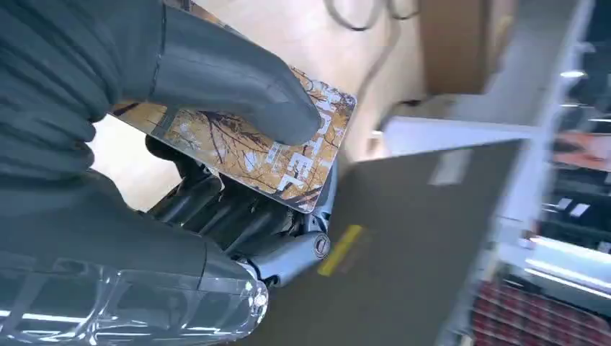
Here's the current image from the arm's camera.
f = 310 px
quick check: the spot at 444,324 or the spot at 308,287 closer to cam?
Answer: Looking at the spot at 444,324 and the spot at 308,287, the camera sits closer to the spot at 444,324.
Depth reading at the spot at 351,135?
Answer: From the lens, the spot at 351,135 is about 47.9 cm away.
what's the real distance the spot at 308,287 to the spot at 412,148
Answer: Measured in 3D, the distance from the spot at 308,287 to the spot at 412,148 is 30.6 cm.
